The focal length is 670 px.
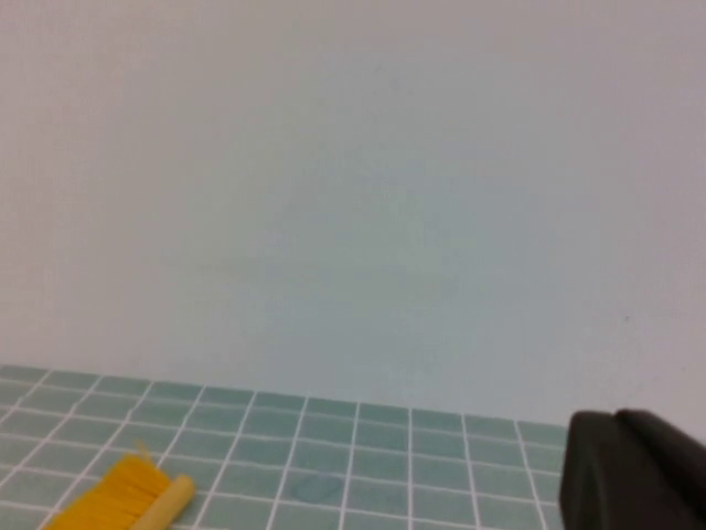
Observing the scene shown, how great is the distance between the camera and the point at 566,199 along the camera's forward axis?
511 millimetres

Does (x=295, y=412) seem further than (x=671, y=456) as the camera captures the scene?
Yes

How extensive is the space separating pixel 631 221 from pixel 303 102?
0.867 ft

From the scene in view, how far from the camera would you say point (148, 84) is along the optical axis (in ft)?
1.649

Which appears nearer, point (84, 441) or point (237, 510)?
point (237, 510)

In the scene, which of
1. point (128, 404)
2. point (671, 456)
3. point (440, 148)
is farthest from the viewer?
point (128, 404)

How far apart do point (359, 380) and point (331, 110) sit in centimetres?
23.3

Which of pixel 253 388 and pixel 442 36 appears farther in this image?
pixel 253 388

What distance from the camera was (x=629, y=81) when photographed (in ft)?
1.562

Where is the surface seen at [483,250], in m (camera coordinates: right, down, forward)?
(0.105, -0.023, 0.531)

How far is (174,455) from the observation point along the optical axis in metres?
0.501

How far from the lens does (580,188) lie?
507mm

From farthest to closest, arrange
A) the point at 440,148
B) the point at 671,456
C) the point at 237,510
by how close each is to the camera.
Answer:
the point at 440,148
the point at 237,510
the point at 671,456

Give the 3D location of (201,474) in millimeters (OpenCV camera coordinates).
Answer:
(-107, 140, 483)

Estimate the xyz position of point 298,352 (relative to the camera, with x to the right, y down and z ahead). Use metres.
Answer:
(-0.046, 0.064, 0.582)

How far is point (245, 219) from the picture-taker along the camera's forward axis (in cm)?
53.7

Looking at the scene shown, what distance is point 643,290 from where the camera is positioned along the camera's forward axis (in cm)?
53.6

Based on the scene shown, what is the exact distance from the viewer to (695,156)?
0.494 metres

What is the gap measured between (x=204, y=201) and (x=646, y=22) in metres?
0.346

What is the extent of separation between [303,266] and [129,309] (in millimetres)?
159

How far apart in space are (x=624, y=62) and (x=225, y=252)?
331 millimetres

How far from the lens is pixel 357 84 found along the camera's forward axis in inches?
19.24

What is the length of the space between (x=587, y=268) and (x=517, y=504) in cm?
18.8
